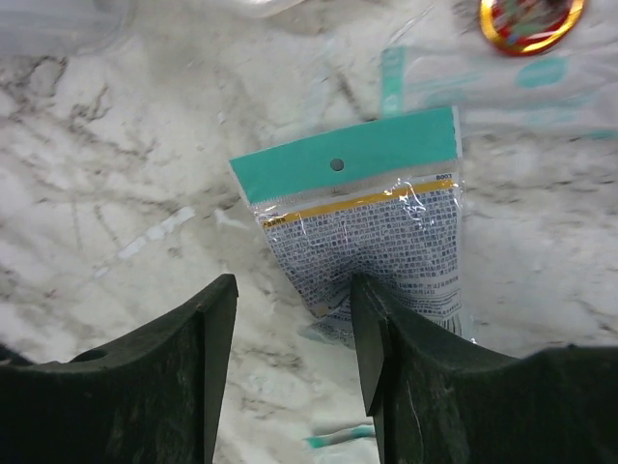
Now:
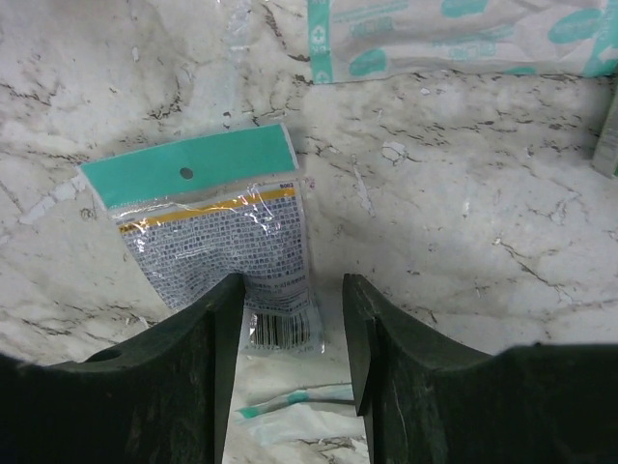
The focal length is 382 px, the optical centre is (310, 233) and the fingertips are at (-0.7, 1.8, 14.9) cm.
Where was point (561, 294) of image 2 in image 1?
out of view
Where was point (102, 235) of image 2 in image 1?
[187, 271]
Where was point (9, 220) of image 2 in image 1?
[108, 255]
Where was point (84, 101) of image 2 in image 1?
[175, 157]
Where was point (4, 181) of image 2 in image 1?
[107, 222]
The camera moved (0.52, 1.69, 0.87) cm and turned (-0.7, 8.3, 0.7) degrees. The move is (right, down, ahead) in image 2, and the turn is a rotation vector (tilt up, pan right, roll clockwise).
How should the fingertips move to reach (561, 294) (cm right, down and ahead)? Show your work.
Match in image 1: out of view, so can't triangulate
Depth by eye: about 13.5 cm
Right of the camera = (x - centre x) * depth / focal length = (561 - 310) * 13.5 / 382 = 8.9 cm
Down from the camera = (y - centre y) * depth / focal length = (294 - 233) * 13.5 / 382 = 2.2 cm
From the fingertips = (right, down, depth) - fingertips = (8.9, 2.2, 13.5) - (-0.7, 1.8, 14.9) = (9.6, 0.4, -1.4) cm
Between the fingers? no
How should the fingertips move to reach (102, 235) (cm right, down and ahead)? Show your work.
Match in image 1: (187, 271)
Lens distortion: small
Corrected for the turn = (187, 271) rotated by (0.7, -8.3, -0.7) degrees = (123, 270)
Parallax in y = 270 - 235 = 35 px
Pixels from centre = 270 - 233 = 37 px
Depth = (focal length * move down - pixels from centre * move ahead) / parallax = (382 * 1.69 - 37 * 0.87) / 35 = (645.58 - 32.19) / 35 = 613.39 / 35 = 17.5 cm
Right of the camera = (x - centre x) * depth / focal length = (102 - 310) * 17.5 / 382 = -9.5 cm
Down from the camera = (y - centre y) * depth / focal length = (235 - 233) * 17.5 / 382 = 0.1 cm
From the fingertips = (right, down, depth) - fingertips = (-9.5, 0.1, 17.5) - (-0.7, 1.8, 14.9) = (-8.8, -1.7, 2.6) cm
Between the fingers? no
